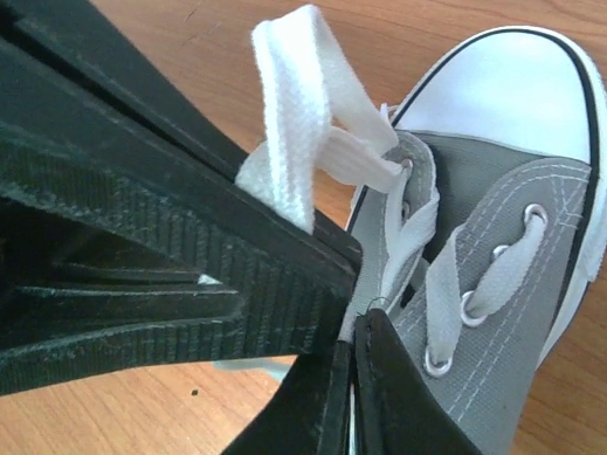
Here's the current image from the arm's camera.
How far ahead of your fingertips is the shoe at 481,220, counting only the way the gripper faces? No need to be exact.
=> Counting only the direction the gripper points, the shoe at 481,220 is ahead of the jaw tips by 4 centimetres.
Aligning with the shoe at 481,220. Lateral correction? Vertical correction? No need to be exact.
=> The alignment correction needed for the shoe at 481,220 in the gripper frame is 4 centimetres right and 0 centimetres up.
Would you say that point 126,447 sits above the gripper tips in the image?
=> No.
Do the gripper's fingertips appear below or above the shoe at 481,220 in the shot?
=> The gripper's fingertips appear below the shoe at 481,220 in the shot.
